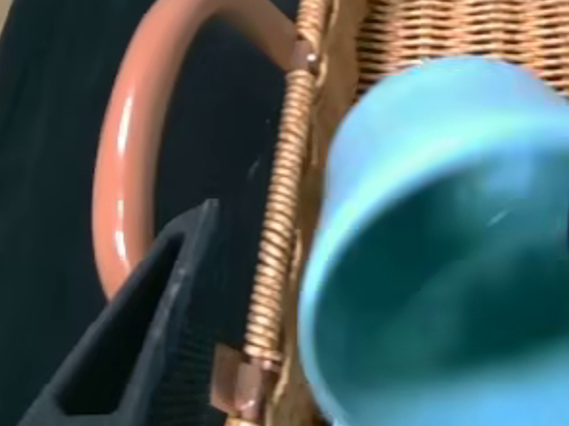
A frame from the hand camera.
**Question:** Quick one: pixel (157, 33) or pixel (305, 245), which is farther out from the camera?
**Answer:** Depth comparison of pixel (305, 245) and pixel (157, 33): the farther is pixel (305, 245).

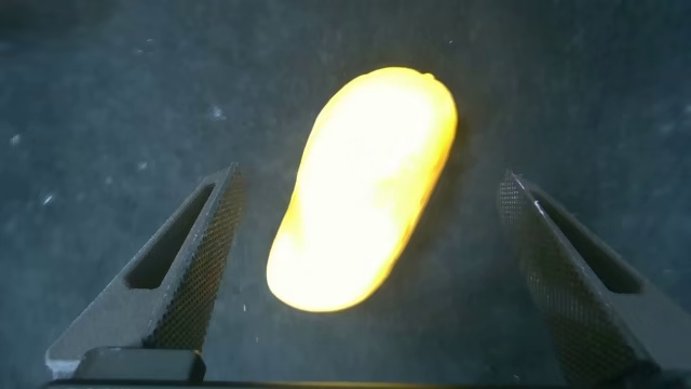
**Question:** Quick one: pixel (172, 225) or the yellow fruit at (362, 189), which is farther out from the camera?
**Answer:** Depth comparison of the yellow fruit at (362, 189) and pixel (172, 225): the farther is the yellow fruit at (362, 189).

